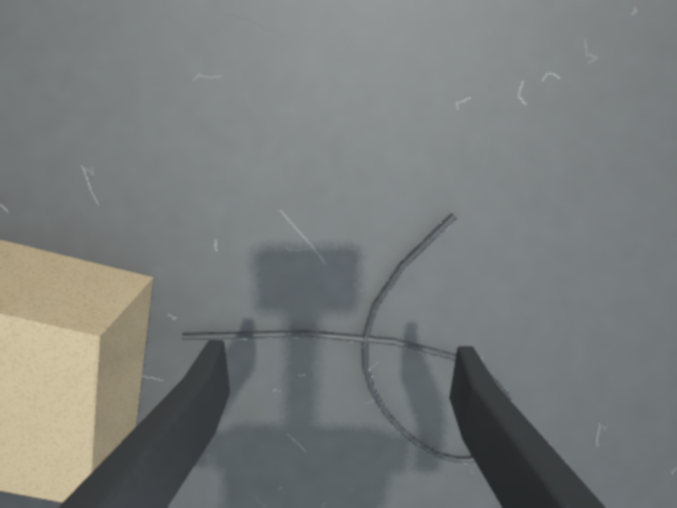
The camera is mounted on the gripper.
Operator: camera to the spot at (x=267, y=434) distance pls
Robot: 0.235 metres.
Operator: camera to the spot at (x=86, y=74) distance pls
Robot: 0.160 metres.
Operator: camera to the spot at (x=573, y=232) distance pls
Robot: 0.184 metres.
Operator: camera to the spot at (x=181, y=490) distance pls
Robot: 0.254 metres.
